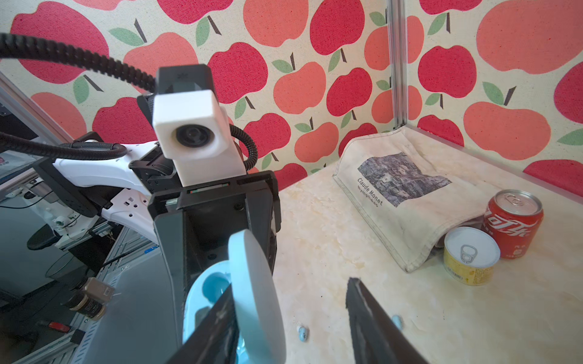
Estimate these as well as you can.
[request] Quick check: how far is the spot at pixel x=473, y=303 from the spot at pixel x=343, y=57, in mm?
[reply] approximately 673 mm
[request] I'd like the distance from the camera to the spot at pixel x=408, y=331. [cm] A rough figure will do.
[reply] approximately 35 cm
